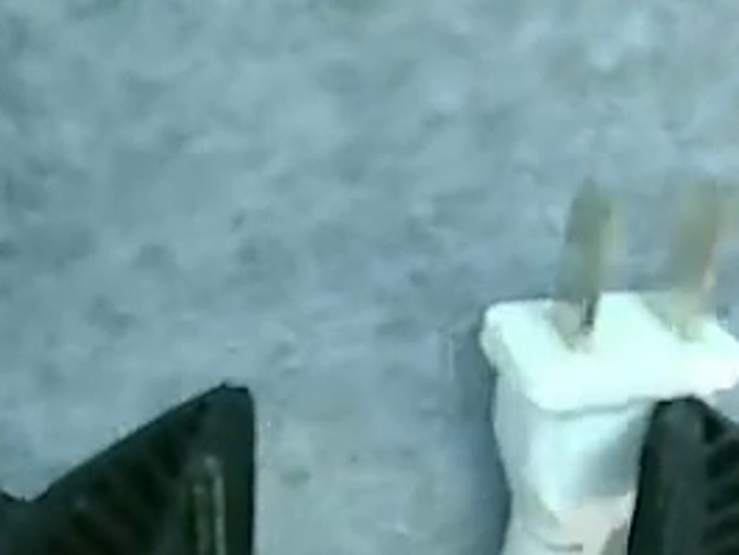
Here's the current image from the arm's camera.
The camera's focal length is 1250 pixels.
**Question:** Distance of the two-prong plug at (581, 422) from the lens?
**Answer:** 0.120 metres

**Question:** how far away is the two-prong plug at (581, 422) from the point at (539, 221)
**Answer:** 0.020 metres

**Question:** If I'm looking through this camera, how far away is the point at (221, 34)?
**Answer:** 0.105 metres

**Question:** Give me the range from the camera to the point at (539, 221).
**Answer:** 0.114 metres

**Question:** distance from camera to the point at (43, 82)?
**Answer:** 0.107 metres

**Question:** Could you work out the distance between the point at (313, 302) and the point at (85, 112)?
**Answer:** 0.027 metres

